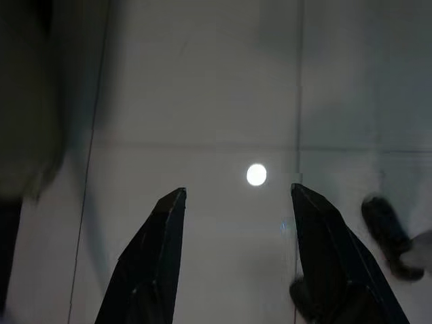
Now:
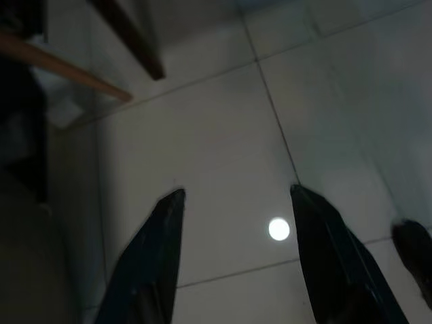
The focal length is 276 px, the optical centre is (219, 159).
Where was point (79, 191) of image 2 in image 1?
[89, 38]
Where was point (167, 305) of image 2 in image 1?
on the gripper
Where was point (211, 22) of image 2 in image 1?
out of view
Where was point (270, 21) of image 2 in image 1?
out of view
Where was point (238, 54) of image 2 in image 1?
out of view
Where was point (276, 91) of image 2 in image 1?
out of view
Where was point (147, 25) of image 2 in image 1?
out of view
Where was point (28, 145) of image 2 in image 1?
out of view
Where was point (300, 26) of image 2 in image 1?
out of view
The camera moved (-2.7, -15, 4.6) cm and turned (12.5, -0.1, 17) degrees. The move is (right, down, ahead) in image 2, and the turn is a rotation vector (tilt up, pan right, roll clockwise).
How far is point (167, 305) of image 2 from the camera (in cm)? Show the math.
Same point in image 1: it moves with the camera, so can't triangulate
Estimated depth ≈ 7.6 cm
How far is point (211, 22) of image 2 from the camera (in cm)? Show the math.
Same point in image 1: out of view, so can't triangulate
Estimated depth ≈ 90.0 cm
